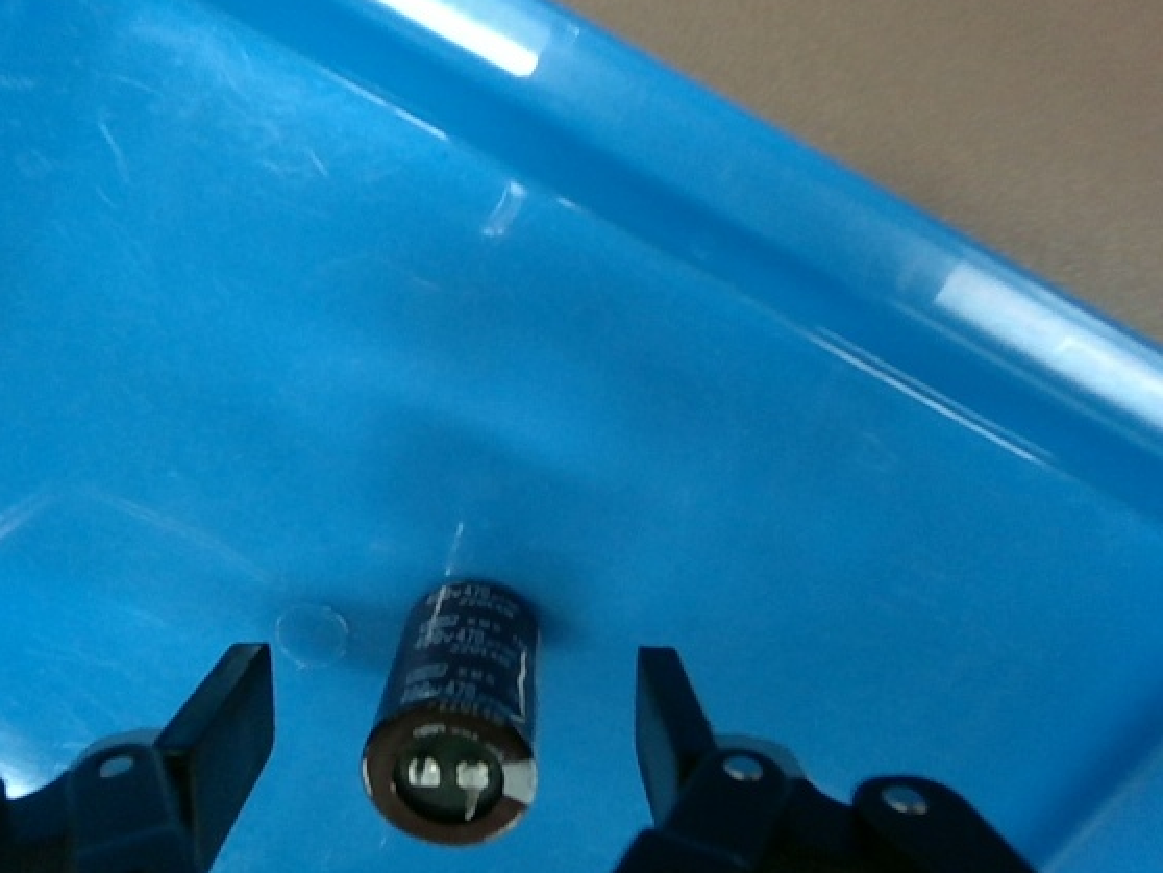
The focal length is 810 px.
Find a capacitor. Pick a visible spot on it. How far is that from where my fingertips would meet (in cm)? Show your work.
Where the fingertips would meet: pixel (452, 708), depth: about 16.4 cm
Capacitor: pixel (455, 711), depth: about 13.6 cm
Forward = object depth - fingertip depth = 13.6 - 16.4 = -2.8 cm
Right of the fingertips: about 0.2 cm
Down from the fingertips: about -1.0 cm
Straight-line distance = sqrt(forward^2 + right^2 + down^2) = sqrt((-2.8)^2 + 0.2^2 + (-1.0)^2) = 3.0 cm
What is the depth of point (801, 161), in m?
0.119
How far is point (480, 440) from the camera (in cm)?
16.3
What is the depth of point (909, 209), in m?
0.120
